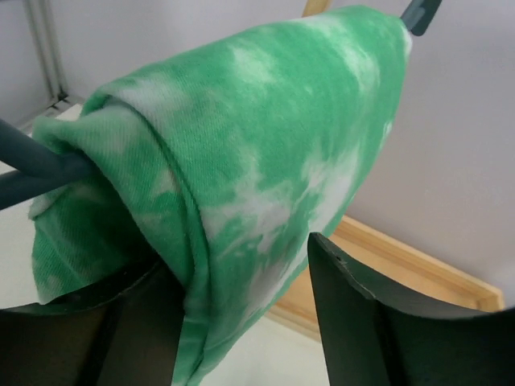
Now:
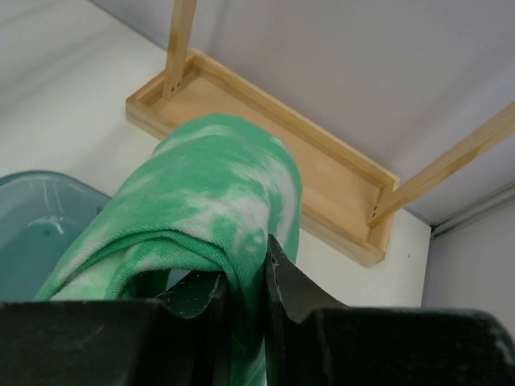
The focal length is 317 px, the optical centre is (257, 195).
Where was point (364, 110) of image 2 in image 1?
[457, 225]
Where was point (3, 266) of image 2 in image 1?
out of view
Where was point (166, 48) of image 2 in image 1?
hidden
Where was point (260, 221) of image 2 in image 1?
moved
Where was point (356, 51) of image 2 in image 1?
[452, 170]
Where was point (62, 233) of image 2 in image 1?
out of view
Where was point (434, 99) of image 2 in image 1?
out of view
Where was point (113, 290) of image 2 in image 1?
moved
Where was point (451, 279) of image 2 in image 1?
out of view
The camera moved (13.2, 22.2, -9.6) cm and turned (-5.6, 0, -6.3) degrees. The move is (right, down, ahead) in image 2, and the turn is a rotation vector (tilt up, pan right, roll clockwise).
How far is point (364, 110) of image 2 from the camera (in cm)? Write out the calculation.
Match in image 1: (457, 225)
Lens distortion: small
With the camera's turn undone = (457, 225) rotated by (5.6, 0, 6.3) degrees = (453, 216)
Shift in y = 216 - 110 = 106 px
Pixels from centre = 216 - 195 = 21 px
Depth = (focal length * move down - pixels from centre * move ahead) / shift = (317 * 22.2 - 21 * (-9.6)) / 106 = (7037.4 - (-201.6)) / 106 = 7239 / 106 = 68.3 cm
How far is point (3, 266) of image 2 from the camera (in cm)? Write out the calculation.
Match in image 1: out of view, so can't triangulate
Depth by eye ≈ 42.3 cm
